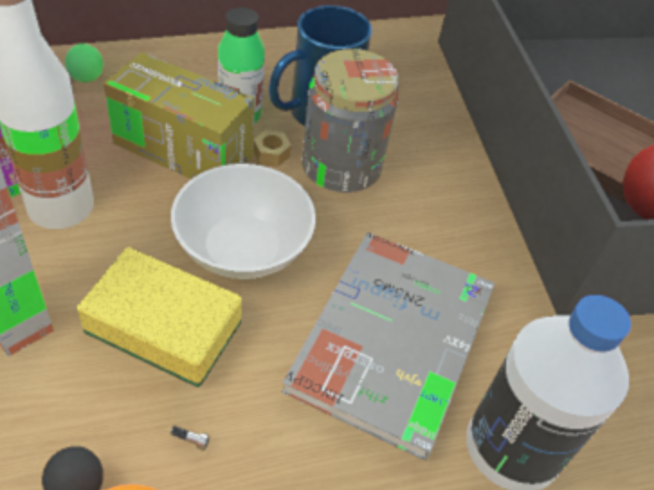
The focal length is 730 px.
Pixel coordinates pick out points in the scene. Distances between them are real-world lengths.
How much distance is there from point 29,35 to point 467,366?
1.361ft

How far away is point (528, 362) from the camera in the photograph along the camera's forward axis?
1.468ft

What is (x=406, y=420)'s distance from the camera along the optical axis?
1.754ft

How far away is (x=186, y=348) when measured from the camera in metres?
0.528

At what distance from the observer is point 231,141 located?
65.1 centimetres

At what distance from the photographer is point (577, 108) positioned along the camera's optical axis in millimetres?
808

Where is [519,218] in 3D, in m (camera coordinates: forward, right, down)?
(0.688, 0.178, -0.024)

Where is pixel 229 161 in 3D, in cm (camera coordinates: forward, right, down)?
(66.6, -9.0, -7.8)

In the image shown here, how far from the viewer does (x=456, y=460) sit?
0.536 metres

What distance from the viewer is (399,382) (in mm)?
554

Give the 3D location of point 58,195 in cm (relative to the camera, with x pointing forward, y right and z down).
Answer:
(60.2, -22.8, -4.2)

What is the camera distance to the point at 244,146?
0.684m

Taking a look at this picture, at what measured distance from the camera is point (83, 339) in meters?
0.564
